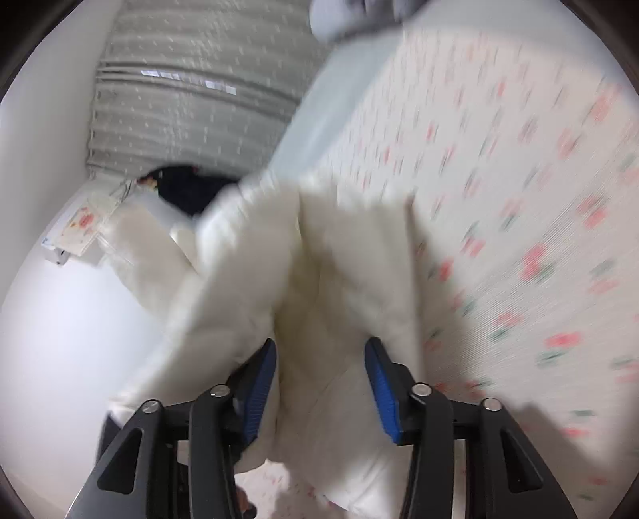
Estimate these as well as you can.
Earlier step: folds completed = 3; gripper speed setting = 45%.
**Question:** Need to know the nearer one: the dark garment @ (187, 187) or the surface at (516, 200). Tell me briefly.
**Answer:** The nearer one is the surface at (516, 200).

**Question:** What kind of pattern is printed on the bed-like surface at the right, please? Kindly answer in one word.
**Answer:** Floral

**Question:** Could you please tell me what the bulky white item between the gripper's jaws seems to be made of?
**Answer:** It seems to be made of soft, padded fabric.

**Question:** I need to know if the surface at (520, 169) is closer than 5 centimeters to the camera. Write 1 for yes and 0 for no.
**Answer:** 0

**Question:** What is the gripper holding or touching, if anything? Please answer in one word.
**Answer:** Fabric

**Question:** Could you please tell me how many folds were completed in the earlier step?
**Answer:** In the earlier step, 3 folds were completed.

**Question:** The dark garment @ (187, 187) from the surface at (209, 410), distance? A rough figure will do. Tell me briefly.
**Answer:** About 252 centimeters.

